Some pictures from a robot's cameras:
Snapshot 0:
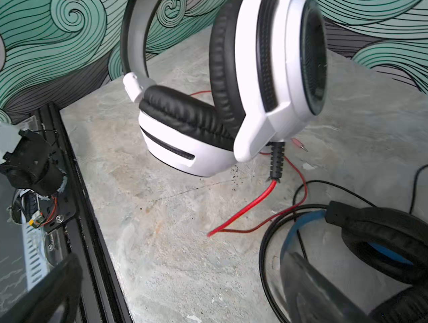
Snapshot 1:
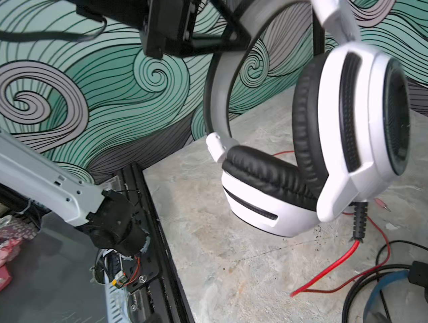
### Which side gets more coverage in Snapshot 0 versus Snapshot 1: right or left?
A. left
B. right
B. right

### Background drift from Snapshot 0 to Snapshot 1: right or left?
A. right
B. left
A. right

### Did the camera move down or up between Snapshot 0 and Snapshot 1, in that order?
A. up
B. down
A. up

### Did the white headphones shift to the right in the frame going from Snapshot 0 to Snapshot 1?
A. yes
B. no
A. yes

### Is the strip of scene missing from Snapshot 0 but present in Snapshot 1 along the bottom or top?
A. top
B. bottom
A. top

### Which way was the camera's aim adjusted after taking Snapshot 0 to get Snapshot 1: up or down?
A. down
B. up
B. up

